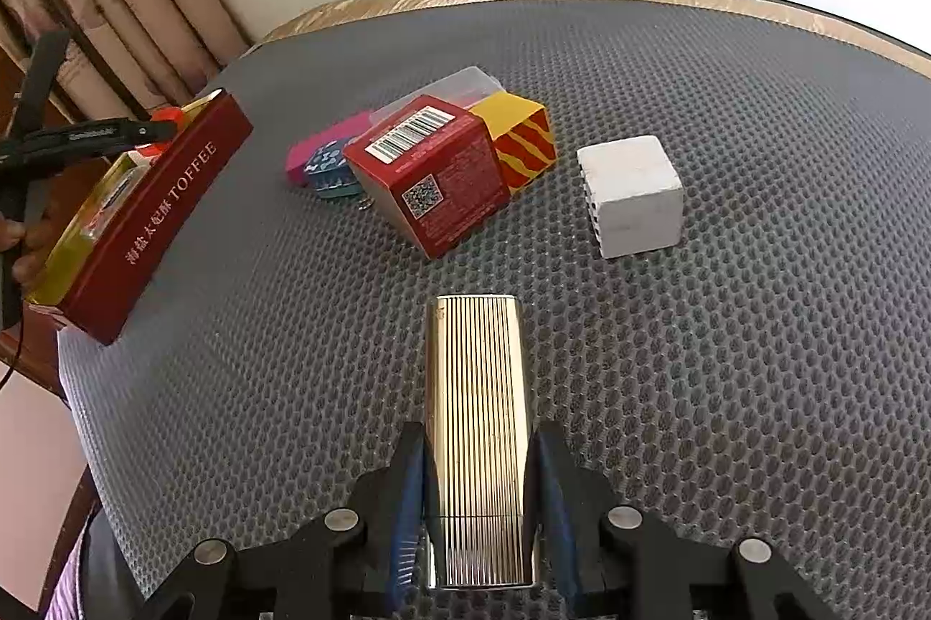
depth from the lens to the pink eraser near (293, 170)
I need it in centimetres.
24.1
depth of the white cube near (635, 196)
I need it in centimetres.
14.0
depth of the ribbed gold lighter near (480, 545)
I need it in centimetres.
9.7
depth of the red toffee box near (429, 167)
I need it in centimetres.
15.7
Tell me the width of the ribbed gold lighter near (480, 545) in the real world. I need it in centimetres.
2.5
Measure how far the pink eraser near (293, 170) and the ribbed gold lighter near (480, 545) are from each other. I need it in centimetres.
23.3
